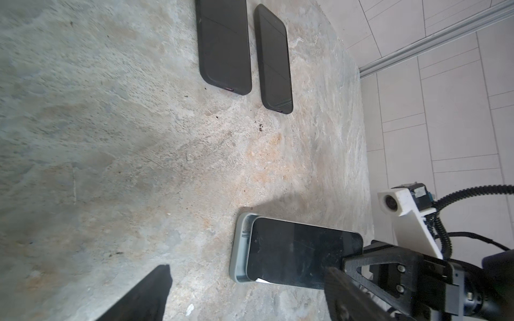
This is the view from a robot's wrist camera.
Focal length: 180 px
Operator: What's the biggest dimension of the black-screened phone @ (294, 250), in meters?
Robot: Around 0.123 meters
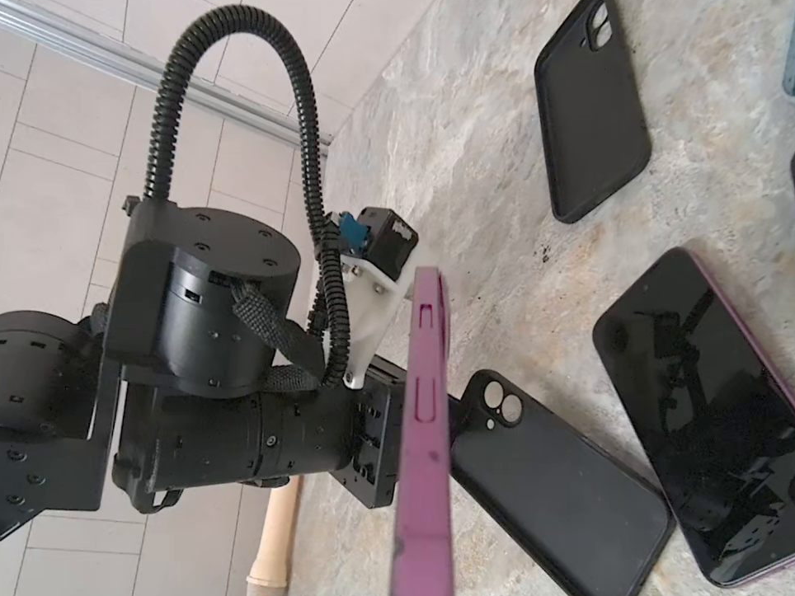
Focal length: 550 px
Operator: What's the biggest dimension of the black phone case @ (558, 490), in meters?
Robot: Around 0.170 meters
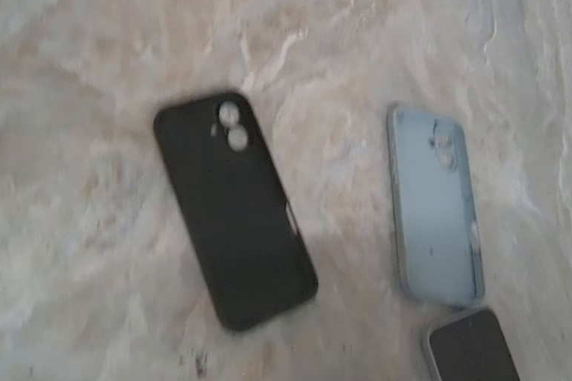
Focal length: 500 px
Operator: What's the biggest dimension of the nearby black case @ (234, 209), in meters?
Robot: Around 0.150 meters
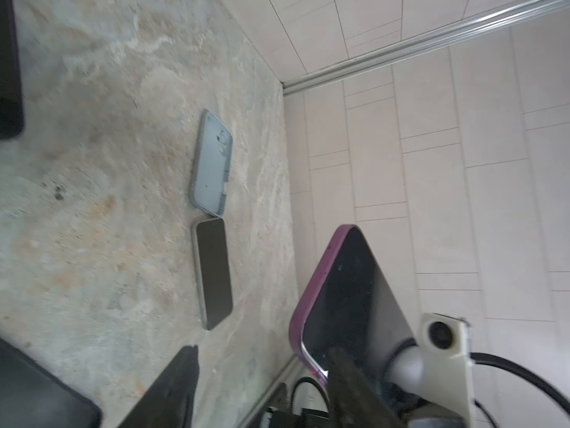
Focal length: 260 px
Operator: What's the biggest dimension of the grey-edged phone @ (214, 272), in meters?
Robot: Around 0.145 meters
